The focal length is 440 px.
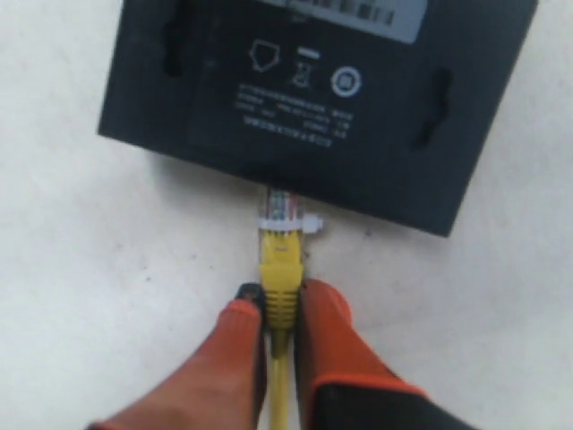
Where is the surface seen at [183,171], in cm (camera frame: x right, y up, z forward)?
(-2.9, 0.7, 12.5)

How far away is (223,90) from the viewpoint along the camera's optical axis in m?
0.094

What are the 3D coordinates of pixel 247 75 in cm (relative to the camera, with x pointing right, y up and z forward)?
(-0.8, 2.5, 9.3)

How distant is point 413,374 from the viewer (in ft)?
0.428

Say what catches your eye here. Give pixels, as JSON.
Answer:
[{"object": "clear plug", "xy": [284, 210]}]

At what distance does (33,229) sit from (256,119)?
0.264 feet

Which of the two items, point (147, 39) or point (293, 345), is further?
point (293, 345)

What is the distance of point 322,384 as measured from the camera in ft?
0.245

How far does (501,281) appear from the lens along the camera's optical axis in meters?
0.124

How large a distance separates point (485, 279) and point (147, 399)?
0.096 metres

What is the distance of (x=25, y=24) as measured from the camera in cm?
12.0

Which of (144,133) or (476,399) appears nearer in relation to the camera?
(144,133)

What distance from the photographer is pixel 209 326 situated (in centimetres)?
13.2

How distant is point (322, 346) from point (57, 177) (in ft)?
0.297

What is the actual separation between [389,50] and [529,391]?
10.6 centimetres

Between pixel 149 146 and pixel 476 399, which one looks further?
pixel 476 399

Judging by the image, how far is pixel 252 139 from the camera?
96 mm

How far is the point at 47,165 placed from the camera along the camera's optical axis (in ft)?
0.417
